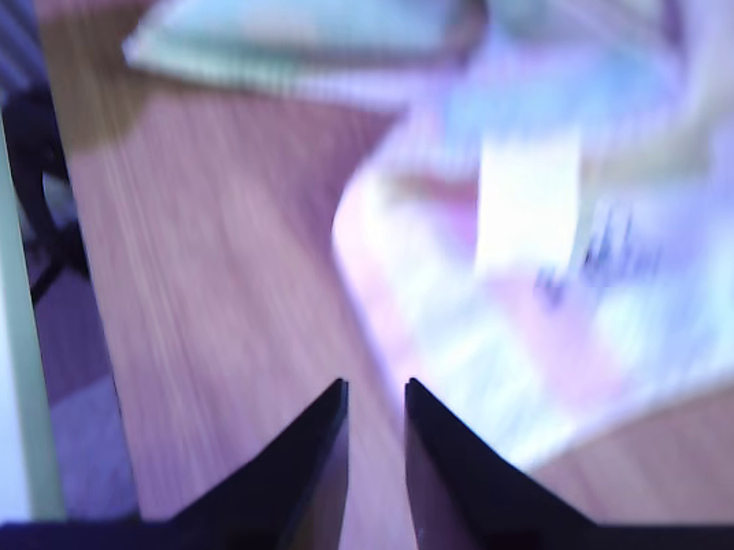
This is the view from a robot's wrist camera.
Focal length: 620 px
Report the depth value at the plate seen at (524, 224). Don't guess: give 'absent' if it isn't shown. absent
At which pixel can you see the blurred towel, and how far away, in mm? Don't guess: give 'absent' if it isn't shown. (563, 237), 207 mm
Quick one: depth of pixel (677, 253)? 198 mm
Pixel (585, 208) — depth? 209 mm
